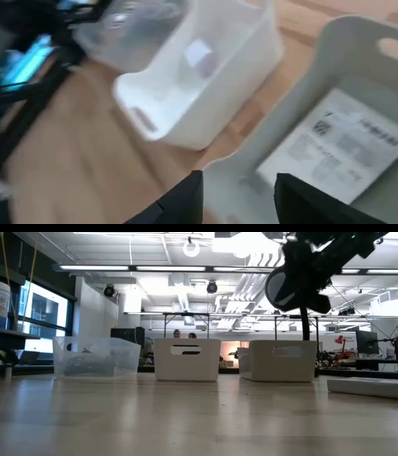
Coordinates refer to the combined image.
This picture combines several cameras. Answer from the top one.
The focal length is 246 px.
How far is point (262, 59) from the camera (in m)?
0.274
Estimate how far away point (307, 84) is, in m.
0.236
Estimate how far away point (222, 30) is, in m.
0.357
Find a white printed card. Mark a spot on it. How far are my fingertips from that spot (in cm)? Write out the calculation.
Where the fingertips would meet: at (242, 178), depth ≈ 10.9 cm
White printed card: at (338, 148), depth ≈ 23.0 cm
Forward = object depth − fingertip depth = 23.0 − 10.9 = 12.1 cm
Right of the fingertips ≈ 10.3 cm
Down from the fingertips ≈ -0.8 cm
Total distance = √(forward² + right² + down²) = √(12.1² + 10.3² + (-0.8)²) = 15.9 cm
